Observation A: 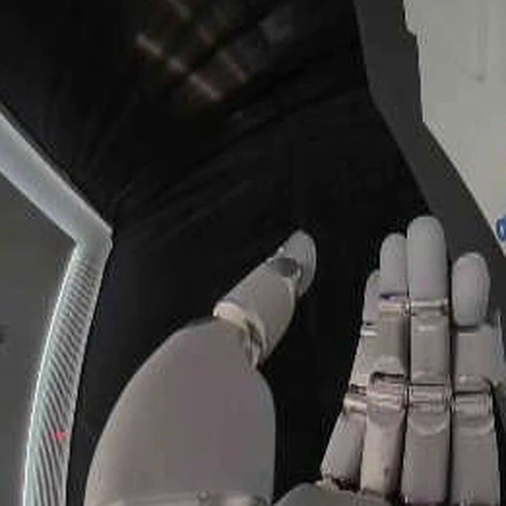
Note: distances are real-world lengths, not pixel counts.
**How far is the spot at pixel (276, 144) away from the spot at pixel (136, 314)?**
35.0 inches

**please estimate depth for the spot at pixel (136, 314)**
46.7 inches

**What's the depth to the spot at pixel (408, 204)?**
29.9 inches

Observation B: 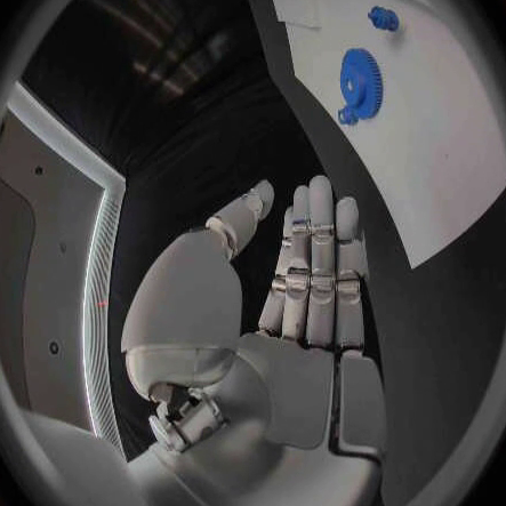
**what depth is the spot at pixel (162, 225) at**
36.1 inches

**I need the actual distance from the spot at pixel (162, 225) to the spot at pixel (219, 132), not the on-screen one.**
24.5 inches

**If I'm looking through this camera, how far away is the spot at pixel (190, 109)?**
39.3 inches

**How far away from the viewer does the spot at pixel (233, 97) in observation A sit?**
49.0 inches

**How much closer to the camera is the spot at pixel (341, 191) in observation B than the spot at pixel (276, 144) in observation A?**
37.2 inches

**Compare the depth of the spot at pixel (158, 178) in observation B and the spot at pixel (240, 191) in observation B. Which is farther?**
The spot at pixel (158, 178) in observation B

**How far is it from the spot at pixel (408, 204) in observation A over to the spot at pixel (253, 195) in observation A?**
24.1 inches

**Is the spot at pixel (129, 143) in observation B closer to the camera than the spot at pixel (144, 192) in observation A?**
Yes

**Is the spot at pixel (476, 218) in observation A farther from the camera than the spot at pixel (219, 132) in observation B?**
No

